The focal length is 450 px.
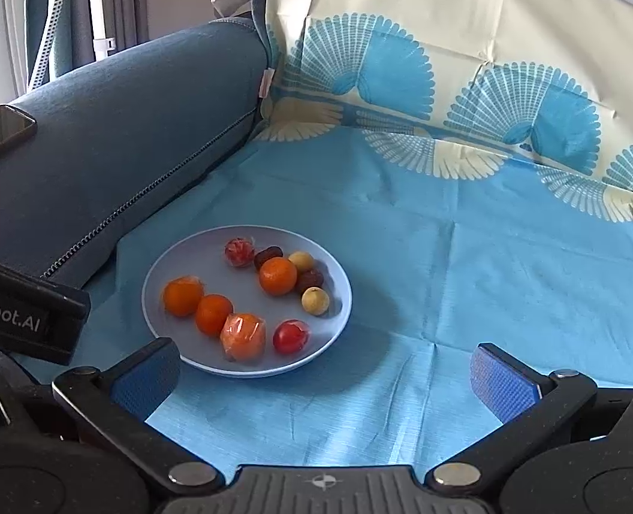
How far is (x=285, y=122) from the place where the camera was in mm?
775

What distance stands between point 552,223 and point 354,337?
0.362 m

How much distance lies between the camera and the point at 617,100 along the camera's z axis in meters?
0.579

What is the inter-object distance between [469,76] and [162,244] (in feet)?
1.726

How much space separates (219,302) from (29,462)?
13.17 inches

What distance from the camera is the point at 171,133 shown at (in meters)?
0.533

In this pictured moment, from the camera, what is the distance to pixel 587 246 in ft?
1.771

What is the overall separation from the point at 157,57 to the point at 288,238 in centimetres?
32.1

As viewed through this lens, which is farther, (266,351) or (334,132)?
(334,132)

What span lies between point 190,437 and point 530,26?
71.3 centimetres

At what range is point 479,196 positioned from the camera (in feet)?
2.026

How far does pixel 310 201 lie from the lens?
22.80 inches

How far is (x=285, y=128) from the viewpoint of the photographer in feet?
2.454

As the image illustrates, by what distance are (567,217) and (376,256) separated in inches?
12.57

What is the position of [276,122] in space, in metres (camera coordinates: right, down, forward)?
(-0.073, -0.239, 0.775)

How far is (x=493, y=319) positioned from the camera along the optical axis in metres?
0.439

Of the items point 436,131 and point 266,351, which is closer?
point 266,351

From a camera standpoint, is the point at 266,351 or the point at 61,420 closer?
the point at 61,420

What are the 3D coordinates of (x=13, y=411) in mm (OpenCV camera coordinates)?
(-58, 30, 67)

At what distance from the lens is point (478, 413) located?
351 millimetres

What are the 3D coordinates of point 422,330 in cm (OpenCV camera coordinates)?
(10.3, 7.2, 42.4)

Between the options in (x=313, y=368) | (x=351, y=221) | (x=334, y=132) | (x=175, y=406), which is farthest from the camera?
(x=334, y=132)

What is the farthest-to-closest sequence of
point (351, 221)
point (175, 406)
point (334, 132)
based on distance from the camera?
point (334, 132), point (351, 221), point (175, 406)
